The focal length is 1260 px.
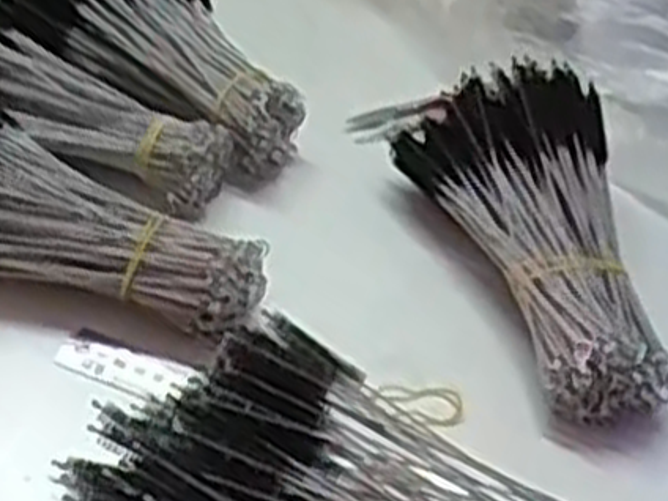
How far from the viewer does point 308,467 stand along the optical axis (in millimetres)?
522

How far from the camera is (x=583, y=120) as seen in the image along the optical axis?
67.7 centimetres

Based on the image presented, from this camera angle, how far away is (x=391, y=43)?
2.812ft

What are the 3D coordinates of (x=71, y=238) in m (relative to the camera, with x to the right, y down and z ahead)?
(-0.125, -0.006, 0.596)

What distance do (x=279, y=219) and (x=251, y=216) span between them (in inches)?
0.64

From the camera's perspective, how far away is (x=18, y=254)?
1.961 feet

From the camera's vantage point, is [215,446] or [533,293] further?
[533,293]

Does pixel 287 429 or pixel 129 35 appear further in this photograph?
pixel 129 35

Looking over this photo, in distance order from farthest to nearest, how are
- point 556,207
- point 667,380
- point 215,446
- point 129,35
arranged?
point 129,35, point 556,207, point 667,380, point 215,446

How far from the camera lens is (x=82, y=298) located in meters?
0.598

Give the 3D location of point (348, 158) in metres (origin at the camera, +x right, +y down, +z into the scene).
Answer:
(0.009, -0.053, 0.734)

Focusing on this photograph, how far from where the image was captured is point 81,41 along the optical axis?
728 mm

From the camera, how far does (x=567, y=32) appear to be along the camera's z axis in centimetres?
76.4

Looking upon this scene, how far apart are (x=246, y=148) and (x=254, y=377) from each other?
19.1 cm

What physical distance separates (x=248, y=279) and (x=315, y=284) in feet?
0.227

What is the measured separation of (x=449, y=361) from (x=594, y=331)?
74 mm

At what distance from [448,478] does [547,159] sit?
0.192m

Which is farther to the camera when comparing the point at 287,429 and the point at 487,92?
the point at 487,92

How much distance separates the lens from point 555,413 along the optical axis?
0.575 m

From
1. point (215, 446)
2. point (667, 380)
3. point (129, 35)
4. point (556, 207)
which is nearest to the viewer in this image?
point (215, 446)

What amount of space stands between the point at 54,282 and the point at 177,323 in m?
0.063

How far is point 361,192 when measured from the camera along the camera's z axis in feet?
2.328

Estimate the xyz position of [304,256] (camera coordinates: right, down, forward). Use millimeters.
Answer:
(-15, 3, 661)
